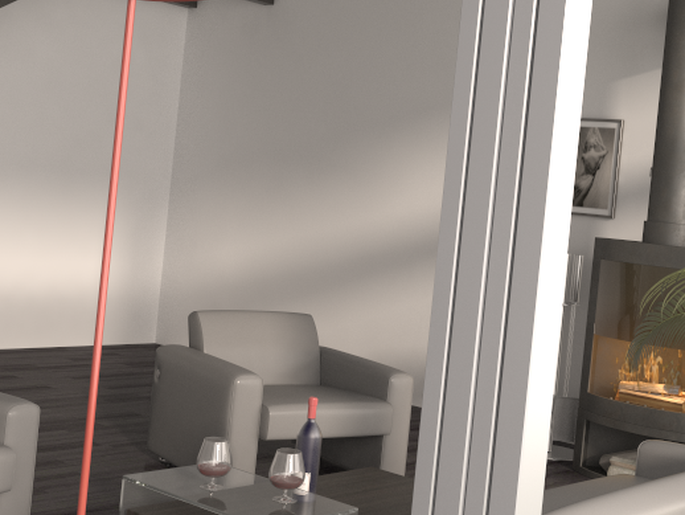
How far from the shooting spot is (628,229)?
21.9 feet

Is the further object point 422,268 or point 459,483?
point 422,268

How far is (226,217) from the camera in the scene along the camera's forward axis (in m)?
9.01

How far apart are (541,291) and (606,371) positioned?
510cm

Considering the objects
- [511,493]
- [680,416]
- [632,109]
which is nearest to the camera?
[511,493]

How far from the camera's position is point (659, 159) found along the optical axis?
5.84 m

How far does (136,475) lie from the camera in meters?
3.93

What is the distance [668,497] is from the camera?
8.98ft

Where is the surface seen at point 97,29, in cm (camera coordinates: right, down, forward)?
(-182, -169, 881)

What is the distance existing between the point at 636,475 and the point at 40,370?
469cm

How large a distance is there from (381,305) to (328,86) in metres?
1.63

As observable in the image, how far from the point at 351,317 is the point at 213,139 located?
1.98 metres

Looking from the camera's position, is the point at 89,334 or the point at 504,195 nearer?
the point at 504,195

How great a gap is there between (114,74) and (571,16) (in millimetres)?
7970

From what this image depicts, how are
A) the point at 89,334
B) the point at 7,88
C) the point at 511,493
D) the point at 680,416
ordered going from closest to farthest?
1. the point at 511,493
2. the point at 680,416
3. the point at 7,88
4. the point at 89,334

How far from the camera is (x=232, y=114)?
354 inches

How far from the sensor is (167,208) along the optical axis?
9.48m

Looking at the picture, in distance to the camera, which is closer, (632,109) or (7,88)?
(632,109)

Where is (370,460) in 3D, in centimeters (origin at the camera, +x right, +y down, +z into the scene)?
(14, 94, 550)

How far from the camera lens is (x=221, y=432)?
5031mm

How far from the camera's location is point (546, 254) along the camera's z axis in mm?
1339

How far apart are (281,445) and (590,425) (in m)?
1.66

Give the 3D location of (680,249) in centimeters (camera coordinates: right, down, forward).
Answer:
(166, -4, 567)
